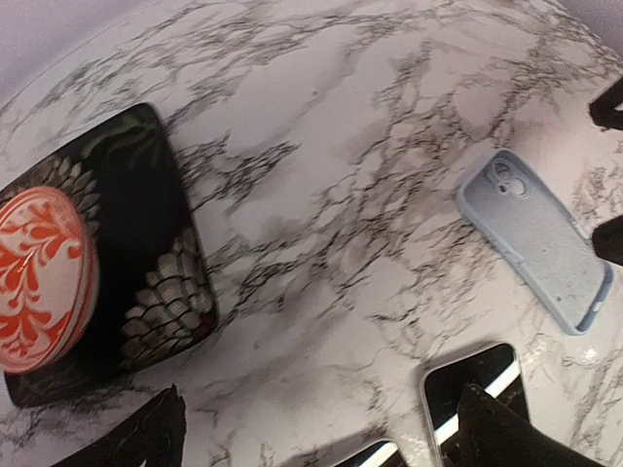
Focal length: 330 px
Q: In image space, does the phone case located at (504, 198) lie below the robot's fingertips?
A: no
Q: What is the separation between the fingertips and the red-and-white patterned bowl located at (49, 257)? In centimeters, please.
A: 15.0 centimeters
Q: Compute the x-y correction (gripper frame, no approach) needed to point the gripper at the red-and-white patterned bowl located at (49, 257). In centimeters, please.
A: 13.9 centimeters to the left, then 2.5 centimeters up
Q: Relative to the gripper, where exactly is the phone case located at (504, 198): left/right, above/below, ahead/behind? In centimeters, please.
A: 14.3 centimeters to the right, then 2.2 centimeters up, then 15.5 centimeters forward
